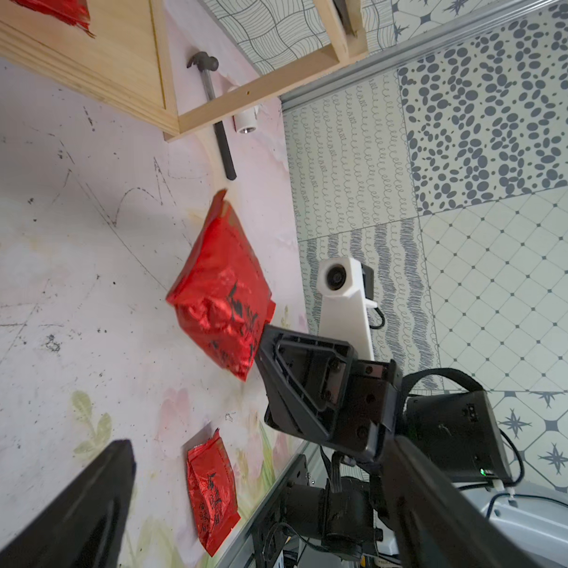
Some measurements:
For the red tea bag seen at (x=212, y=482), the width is 5.0 cm.
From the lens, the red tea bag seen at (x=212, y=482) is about 34.0 cm away.
